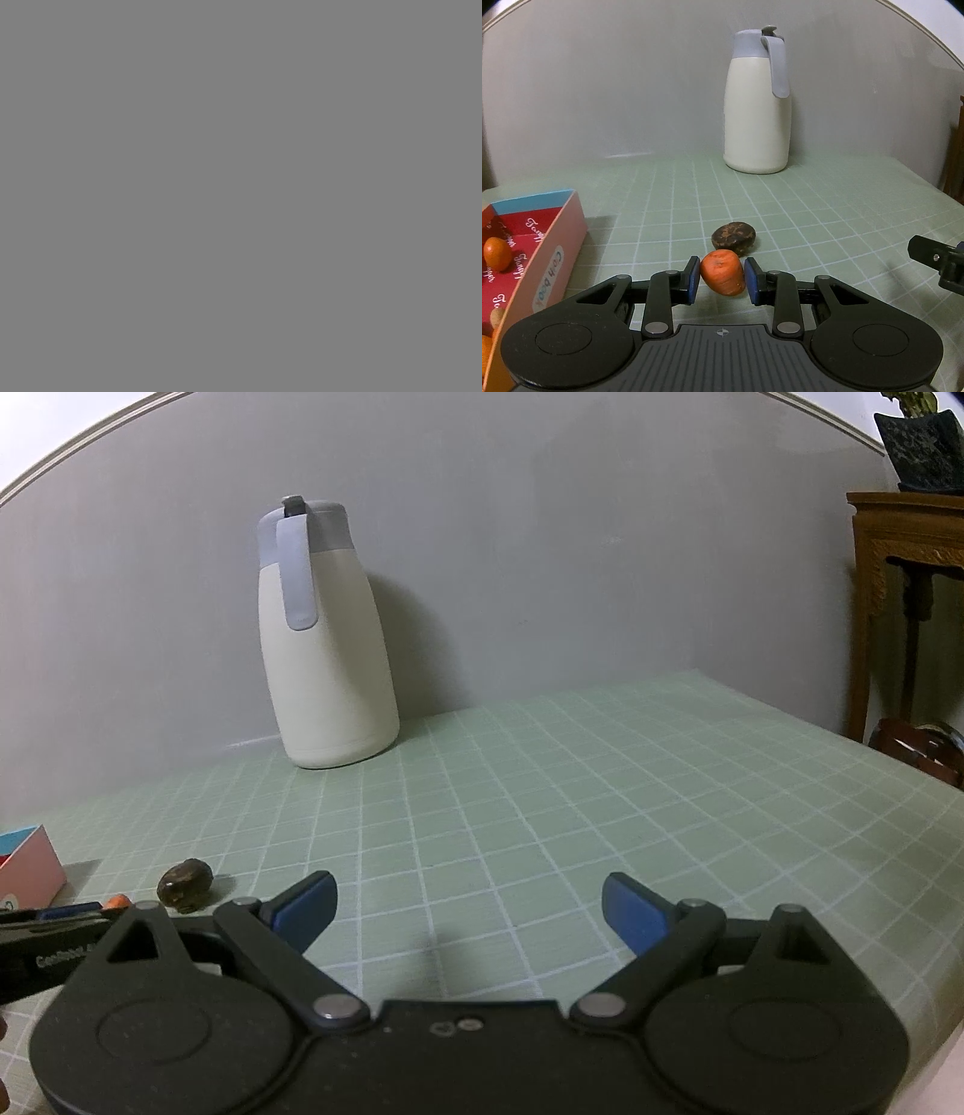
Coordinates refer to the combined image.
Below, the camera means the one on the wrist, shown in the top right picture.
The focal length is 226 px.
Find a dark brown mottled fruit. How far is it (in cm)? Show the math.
Position in the image: (734, 237)
Edges: (714, 231), (753, 243)
Size in the image = sqrt((753 - 714)^2 + (243 - 231)^2) = 41 px
Real size ≈ 4.1 cm
Distance from the camera = focal length * real size / size in the image = 226 * 4.1 / 41 = 22.6 cm
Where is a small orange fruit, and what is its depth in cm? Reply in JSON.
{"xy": [723, 276], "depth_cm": 13.9}
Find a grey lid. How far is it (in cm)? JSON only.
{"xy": [747, 45], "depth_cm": 30.7}
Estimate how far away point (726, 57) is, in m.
0.410
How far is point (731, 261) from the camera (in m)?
0.145
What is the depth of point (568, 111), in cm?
40.6
